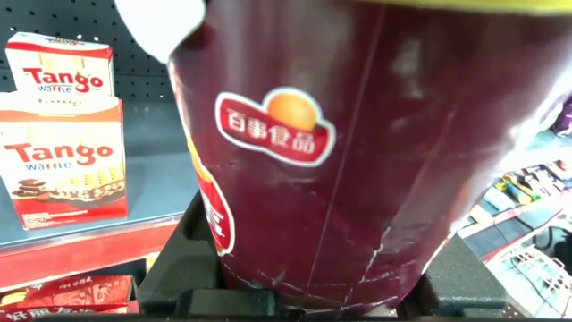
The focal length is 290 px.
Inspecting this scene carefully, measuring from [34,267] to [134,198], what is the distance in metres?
0.111

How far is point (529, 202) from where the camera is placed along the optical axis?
49.18 inches

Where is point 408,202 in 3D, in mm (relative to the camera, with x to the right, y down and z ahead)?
(22, 7, 50)

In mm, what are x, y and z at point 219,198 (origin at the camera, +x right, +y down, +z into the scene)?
(-13, 7, 59)

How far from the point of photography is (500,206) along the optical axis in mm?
1192

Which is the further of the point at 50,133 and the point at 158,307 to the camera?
the point at 50,133

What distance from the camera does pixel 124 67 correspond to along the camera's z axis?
46.2cm

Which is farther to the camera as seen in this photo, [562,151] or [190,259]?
[562,151]

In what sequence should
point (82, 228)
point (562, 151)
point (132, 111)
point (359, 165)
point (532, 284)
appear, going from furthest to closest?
1. point (532, 284)
2. point (562, 151)
3. point (132, 111)
4. point (82, 228)
5. point (359, 165)

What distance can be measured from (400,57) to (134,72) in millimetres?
522

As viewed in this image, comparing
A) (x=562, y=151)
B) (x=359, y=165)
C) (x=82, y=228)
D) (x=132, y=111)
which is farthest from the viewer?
(x=562, y=151)

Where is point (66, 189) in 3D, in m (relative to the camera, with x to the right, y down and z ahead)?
(-0.207, 0.027, 0.281)

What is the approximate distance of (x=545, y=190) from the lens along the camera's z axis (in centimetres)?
135.1

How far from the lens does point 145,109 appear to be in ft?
1.602

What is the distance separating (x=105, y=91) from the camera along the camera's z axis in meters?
0.382

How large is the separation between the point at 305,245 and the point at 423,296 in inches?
1.56

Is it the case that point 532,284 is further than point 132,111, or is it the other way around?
point 532,284

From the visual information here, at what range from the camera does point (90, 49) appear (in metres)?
0.359

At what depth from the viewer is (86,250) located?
1.003 feet

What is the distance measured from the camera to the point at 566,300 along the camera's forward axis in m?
1.614

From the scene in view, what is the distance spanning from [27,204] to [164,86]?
28.8 cm

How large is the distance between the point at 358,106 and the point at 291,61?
11mm
